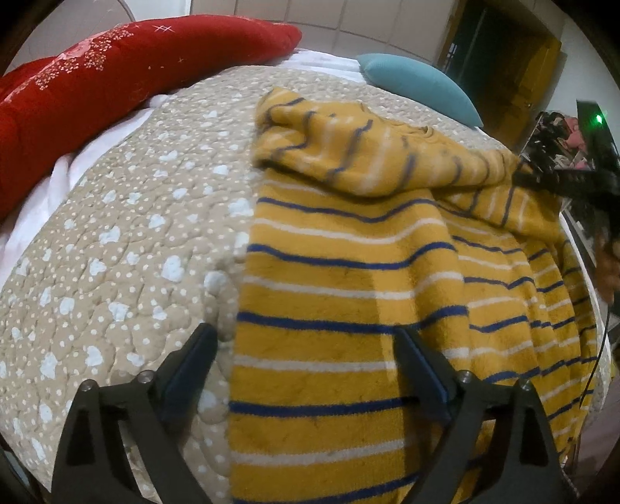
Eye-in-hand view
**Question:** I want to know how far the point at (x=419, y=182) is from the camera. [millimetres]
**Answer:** 144

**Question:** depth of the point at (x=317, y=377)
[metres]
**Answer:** 0.091

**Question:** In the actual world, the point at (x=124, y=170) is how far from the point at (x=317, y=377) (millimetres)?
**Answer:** 213

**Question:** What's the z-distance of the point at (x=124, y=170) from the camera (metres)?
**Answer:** 0.149

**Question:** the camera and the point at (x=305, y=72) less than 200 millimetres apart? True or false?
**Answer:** False.

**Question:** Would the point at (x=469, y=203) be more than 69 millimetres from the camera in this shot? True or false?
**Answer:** True.

